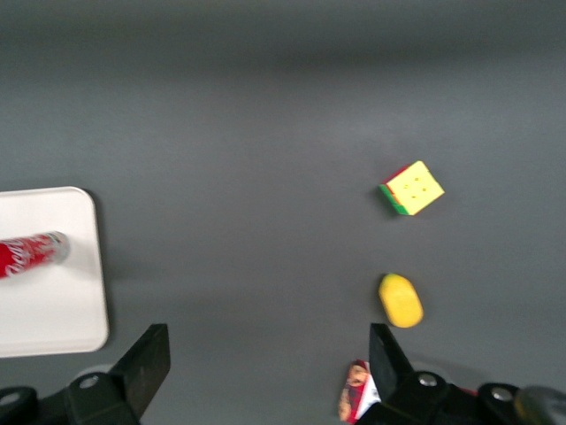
fingertip distance (the yellow fruit) = 0.344 m
the cube separation from fingertips = 0.352 m
